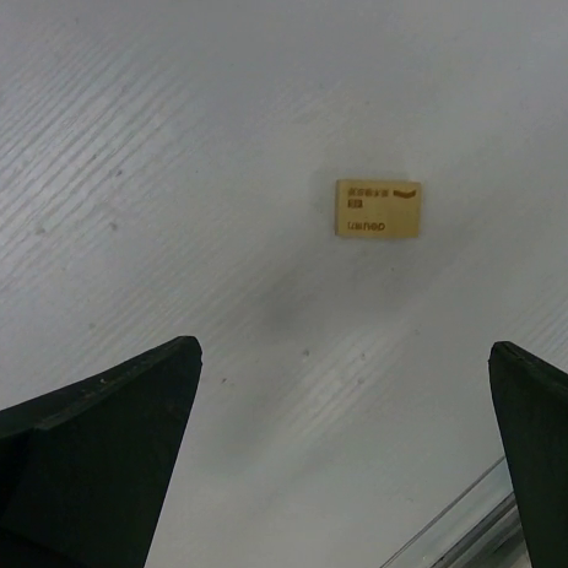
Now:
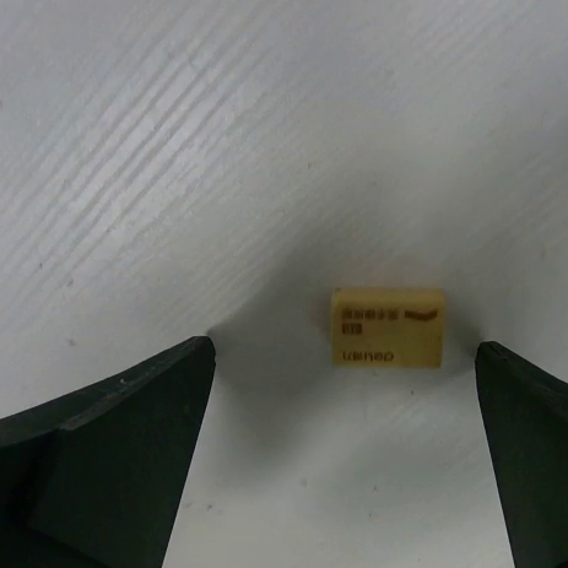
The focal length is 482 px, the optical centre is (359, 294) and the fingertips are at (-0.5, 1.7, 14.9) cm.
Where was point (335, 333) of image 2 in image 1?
[341, 209]
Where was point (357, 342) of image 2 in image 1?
[358, 215]
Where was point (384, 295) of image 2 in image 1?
[377, 180]
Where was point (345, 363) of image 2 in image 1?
[349, 232]
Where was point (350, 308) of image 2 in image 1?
[353, 188]
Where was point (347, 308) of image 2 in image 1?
[351, 188]
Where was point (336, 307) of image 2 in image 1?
[341, 189]
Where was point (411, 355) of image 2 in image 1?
[397, 225]
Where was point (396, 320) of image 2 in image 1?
[387, 197]
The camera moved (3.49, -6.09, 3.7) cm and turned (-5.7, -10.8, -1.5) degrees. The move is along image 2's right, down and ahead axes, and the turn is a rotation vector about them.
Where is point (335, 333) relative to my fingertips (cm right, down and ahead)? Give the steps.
Match in image 1: (341, 209)
Lens distortion: small
Corrected for the turn = (341, 209) rotated by (5.7, 10.8, 1.5) degrees = (436, 158)
Parallax in y = 158 - 333 = -175 px
Pixels from centre = 158 - 294 = -136 px
Depth = (focal length * move down - pixels from centre * move ahead) / parallax = (482 * (-6.09) - (-136) * 3.7) / (-175) = (-2935.38 - (-503.2)) / (-175) = -2432.18 / (-175) = 13.9 cm
Right of the camera = (x - centre x) * depth / focal length = (335 - 359) * 13.9 / 482 = -0.7 cm
Down from the camera = (y - centre y) * depth / focal length = (333 - 294) * 13.9 / 482 = 1.1 cm
Offset = (right, down, depth) - fingertips = (-0.7, 1.1, 13.9) - (-0.5, 1.7, 14.9) = (-0.2, -0.6, -1.0) cm
Between the fingers? maybe
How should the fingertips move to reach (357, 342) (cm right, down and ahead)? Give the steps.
Match in image 1: (358, 215)
Lens distortion: small
Corrected for the turn = (358, 215) rotated by (5.7, 10.8, 1.5) degrees = (454, 164)
Parallax in y = 164 - 342 = -178 px
Pixels from centre = 164 - 294 = -130 px
Depth = (focal length * move down - pixels from centre * move ahead) / parallax = (482 * (-6.09) - (-130) * 3.7) / (-178) = (-2935.38 - (-481)) / (-178) = -2454.38 / (-178) = 13.8 cm
Right of the camera = (x - centre x) * depth / focal length = (357 - 359) * 13.8 / 482 = -0.1 cm
Down from the camera = (y - centre y) * depth / focal length = (342 - 294) * 13.8 / 482 = 1.4 cm
Offset = (right, down, depth) - fingertips = (-0.1, 1.4, 13.8) - (-0.5, 1.7, 14.9) = (0.4, -0.3, -1.1) cm
Between the fingers? maybe
